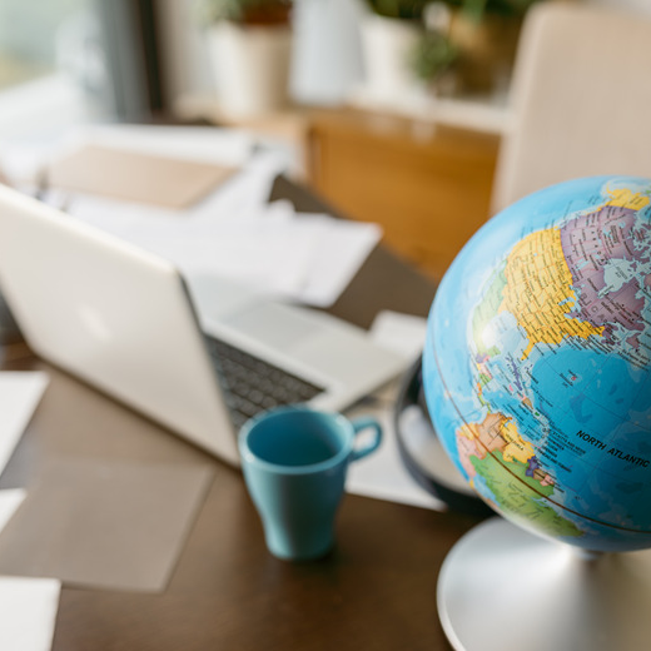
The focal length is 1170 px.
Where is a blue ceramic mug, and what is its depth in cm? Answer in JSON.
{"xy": [301, 473], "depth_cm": 71.9}
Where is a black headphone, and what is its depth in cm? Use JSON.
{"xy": [430, 448], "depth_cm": 84.1}
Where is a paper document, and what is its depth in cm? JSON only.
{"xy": [103, 523], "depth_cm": 77.8}
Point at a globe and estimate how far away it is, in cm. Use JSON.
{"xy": [621, 368], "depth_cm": 62.1}
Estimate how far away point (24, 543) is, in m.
0.759
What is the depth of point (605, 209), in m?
0.650
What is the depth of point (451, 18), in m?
1.765
